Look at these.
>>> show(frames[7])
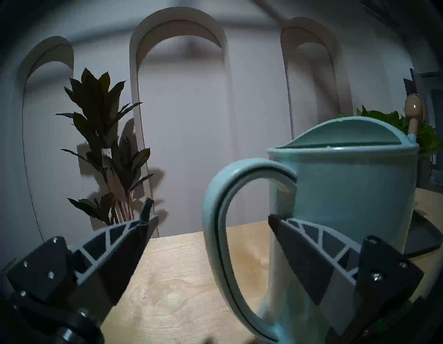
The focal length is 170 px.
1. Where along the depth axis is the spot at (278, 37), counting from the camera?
134.1 cm
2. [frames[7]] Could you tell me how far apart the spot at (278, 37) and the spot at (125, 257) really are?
186.3 cm
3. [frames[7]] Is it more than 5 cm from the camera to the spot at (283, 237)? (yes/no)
yes
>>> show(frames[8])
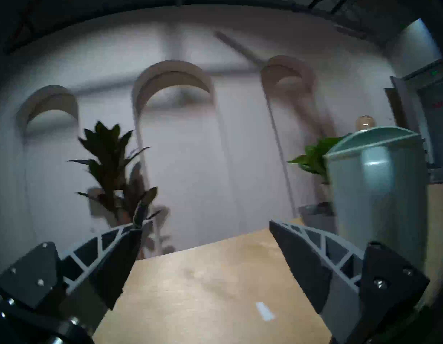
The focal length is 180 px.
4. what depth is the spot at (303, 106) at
208.5 cm
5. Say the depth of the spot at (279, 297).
26.1 cm
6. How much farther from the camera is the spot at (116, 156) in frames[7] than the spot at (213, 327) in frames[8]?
92.9 cm
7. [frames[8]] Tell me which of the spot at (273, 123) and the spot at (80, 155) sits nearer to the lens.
the spot at (80, 155)
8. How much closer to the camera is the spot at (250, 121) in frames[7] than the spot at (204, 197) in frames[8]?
30.7 cm
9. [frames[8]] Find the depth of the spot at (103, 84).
142.9 cm
